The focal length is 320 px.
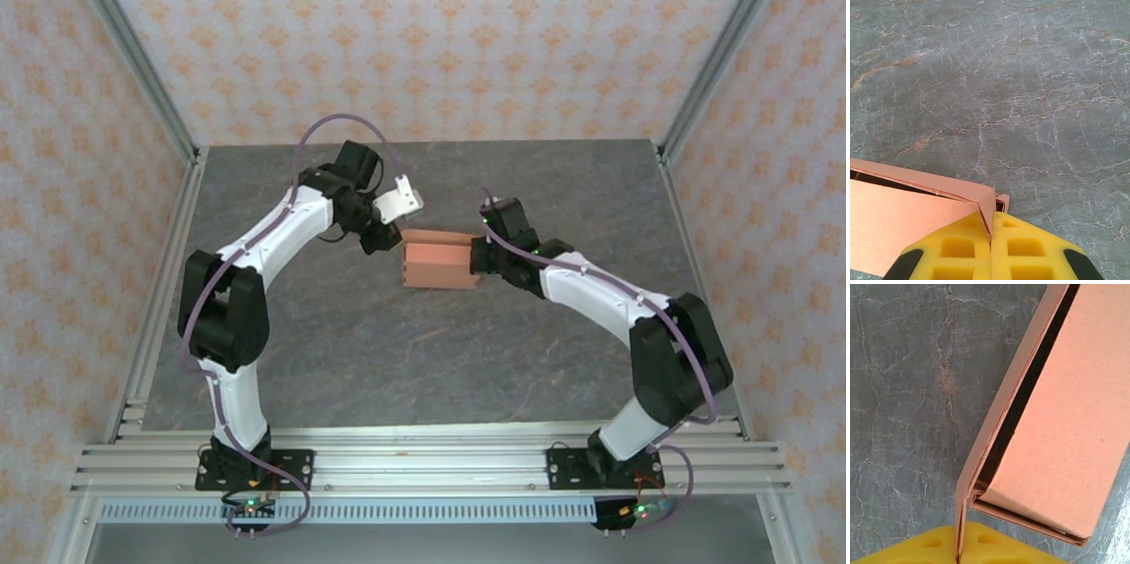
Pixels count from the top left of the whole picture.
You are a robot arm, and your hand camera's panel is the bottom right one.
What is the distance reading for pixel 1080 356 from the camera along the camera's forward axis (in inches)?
4.42

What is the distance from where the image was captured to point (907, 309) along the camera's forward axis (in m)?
0.220

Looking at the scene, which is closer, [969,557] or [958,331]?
[969,557]

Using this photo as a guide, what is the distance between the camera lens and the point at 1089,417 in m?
0.111

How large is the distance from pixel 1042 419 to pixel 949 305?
151 mm

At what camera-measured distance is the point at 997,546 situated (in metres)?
0.077

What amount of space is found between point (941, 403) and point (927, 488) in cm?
5.9

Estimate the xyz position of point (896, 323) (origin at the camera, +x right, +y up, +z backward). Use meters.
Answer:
(-0.066, 0.072, -0.219)

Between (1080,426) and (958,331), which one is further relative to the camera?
(958,331)

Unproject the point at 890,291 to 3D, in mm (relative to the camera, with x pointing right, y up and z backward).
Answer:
(-71, 95, -220)

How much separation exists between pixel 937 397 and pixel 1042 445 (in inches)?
4.96

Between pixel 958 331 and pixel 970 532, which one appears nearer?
pixel 970 532

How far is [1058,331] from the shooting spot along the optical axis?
0.111m

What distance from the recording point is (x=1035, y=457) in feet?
0.344

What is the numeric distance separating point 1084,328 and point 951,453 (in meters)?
0.129

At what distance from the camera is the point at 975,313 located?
0.225 m

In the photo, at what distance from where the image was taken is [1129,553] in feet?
0.728
